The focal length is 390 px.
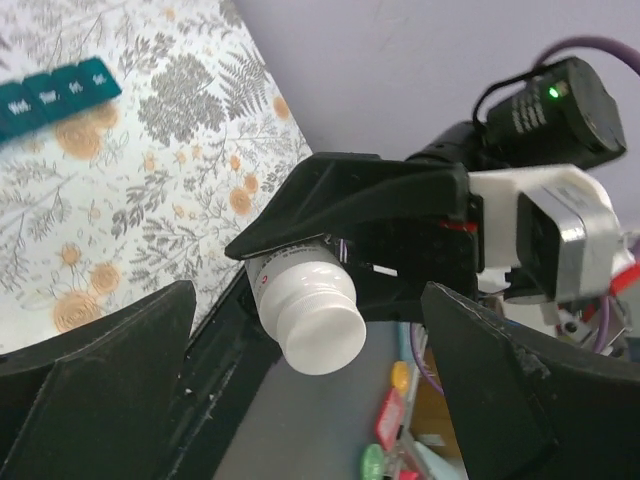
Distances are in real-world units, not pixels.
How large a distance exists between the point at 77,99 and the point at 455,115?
1.764ft

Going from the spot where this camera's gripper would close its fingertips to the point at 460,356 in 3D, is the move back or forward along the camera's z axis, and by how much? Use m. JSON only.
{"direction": "back", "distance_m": 0.040}

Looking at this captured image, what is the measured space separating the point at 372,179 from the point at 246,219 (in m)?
0.367

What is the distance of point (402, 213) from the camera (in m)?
0.195

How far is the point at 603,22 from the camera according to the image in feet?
1.653

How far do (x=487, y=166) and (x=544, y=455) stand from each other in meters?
0.219

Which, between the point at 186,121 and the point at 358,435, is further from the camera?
the point at 358,435

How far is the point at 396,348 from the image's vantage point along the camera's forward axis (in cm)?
90.1

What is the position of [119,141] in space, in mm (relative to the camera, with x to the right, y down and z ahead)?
(-205, -109, 415)

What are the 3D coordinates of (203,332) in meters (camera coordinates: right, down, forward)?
(-0.129, 0.106, 0.466)

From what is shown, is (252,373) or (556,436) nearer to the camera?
(556,436)

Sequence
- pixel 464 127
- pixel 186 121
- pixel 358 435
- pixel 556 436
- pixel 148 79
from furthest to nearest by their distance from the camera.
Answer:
pixel 358 435 > pixel 186 121 > pixel 148 79 > pixel 464 127 > pixel 556 436

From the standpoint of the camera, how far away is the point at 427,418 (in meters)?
2.133

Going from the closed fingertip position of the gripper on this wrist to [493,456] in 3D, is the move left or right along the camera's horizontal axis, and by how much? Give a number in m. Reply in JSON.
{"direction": "right", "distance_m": 0.043}

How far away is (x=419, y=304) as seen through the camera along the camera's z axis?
22.6 cm

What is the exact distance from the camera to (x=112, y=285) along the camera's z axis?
1.260 feet

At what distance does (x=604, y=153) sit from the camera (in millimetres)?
219

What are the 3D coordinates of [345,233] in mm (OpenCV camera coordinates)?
(22, -7, 257)

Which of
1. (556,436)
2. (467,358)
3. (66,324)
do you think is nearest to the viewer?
(556,436)

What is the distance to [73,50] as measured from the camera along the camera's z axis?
38.9cm

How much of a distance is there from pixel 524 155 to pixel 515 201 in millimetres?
63

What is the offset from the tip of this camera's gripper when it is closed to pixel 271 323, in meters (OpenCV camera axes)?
(-0.018, 0.020, 0.035)

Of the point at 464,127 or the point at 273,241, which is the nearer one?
the point at 273,241

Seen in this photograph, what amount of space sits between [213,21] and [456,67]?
37.0cm

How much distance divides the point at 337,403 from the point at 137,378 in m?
0.627

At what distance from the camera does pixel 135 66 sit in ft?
1.463

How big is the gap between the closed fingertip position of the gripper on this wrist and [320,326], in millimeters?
27
